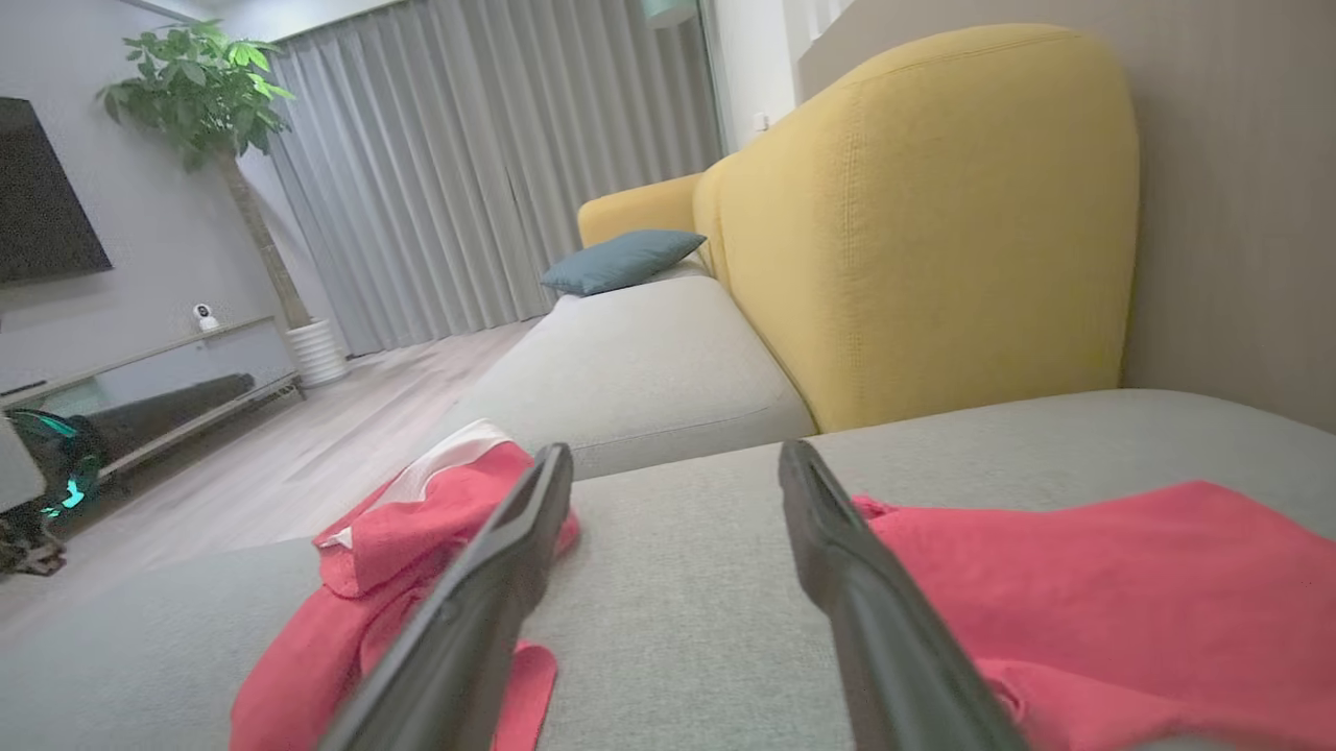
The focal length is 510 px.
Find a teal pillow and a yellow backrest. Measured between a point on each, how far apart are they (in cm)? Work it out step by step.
Teal pillow: at (614, 264), depth ≈ 166.2 cm
Yellow backrest: at (925, 220), depth ≈ 46.7 cm
Difference across the image ≈ 51.9 cm
Depth difference = 166.2 − 46.7 = 119.5 cm
Distance = √(difference across the image² + depth difference²) = √(51.9² + 119.5²) = 130.3 cm
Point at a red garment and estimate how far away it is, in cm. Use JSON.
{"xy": [1139, 608], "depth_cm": 17.6}
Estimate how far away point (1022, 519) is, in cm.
21.8
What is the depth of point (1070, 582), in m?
0.189
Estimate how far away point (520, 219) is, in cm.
354.2
